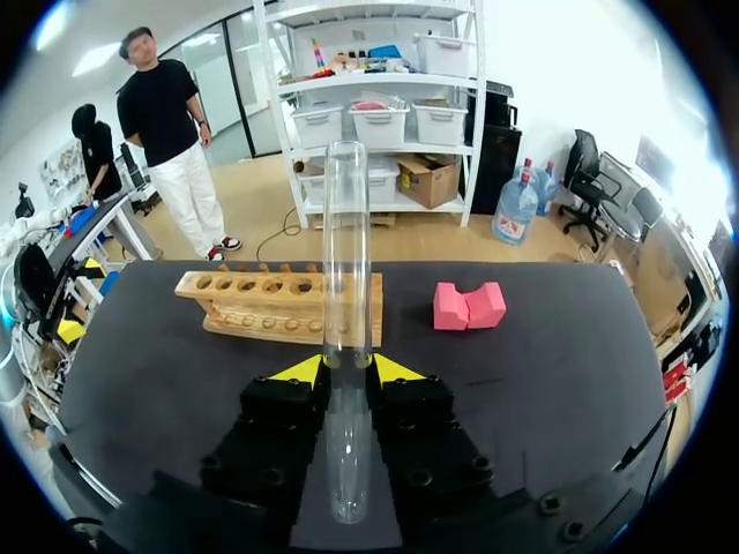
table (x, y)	column 543, row 345
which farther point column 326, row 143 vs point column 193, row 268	point column 326, row 143
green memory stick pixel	not in view
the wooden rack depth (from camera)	22 cm
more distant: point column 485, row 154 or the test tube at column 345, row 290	point column 485, row 154
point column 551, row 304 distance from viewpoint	27 cm
